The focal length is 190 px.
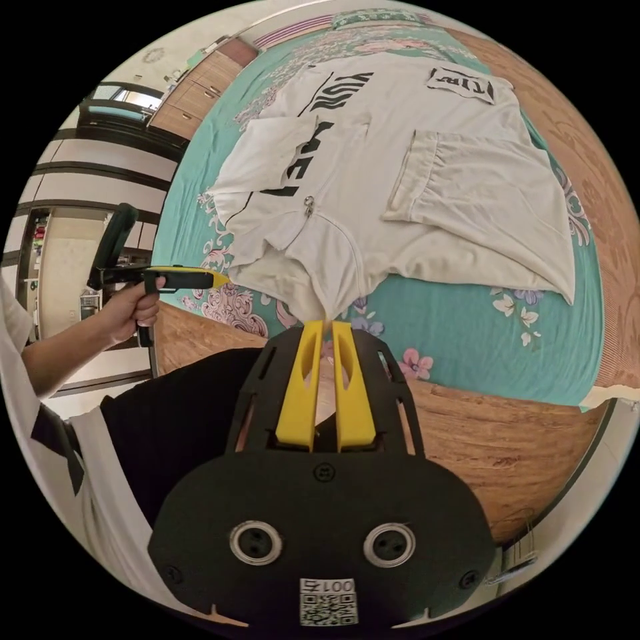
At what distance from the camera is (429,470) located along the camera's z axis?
42 millimetres

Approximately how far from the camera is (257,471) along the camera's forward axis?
0.143 feet

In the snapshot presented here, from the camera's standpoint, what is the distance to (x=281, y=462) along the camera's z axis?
4.7 centimetres

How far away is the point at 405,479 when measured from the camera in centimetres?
4.1

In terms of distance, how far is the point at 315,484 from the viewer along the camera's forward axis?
0.042 m

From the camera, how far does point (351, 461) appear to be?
1.87 inches

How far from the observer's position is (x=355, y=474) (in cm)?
4.4

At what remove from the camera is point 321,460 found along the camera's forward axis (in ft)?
0.158

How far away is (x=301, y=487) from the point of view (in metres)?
0.041
